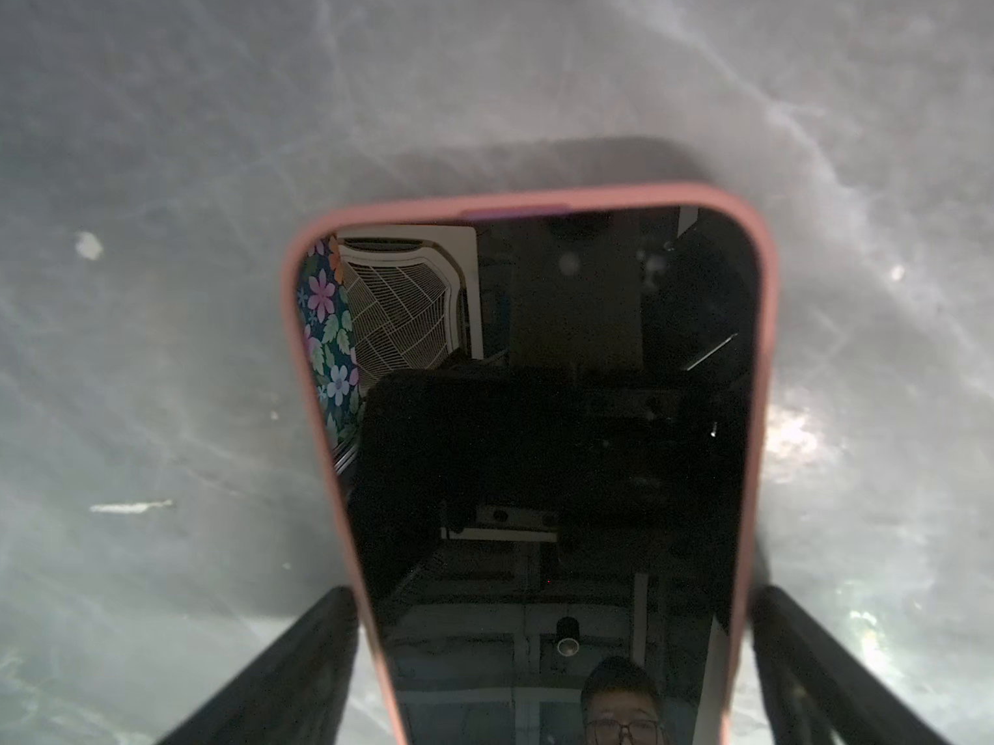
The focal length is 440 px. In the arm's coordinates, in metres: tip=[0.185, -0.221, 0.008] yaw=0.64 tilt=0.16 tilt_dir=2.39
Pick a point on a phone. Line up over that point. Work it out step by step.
Phone: at (533, 341)
Where the gripper would land: (554, 616)
Gap right in the image: about -0.004 m
Gap up in the image: about 0.057 m
Image right, in the arm's axes = (cos(yaw), sin(yaw)) = (cos(0.64), sin(0.64)) = (0.802, 0.597)
Image up, in the arm's axes = (-sin(yaw), cos(yaw)) = (-0.597, 0.802)
Move = gap right * image right + gap up * image up = -0.004 * (0.802, 0.597) + 0.057 * (-0.597, 0.802) = (-0.037, 0.043) m
New position = tip + move = (0.185, -0.221) + (-0.037, 0.043) = (0.148, -0.178) m
Length of the move = sqrt((-0.037)^2 + 0.043^2) = 0.057 m
Lined up already (within 0.02 m)? 0.057 >= 0.02, so no
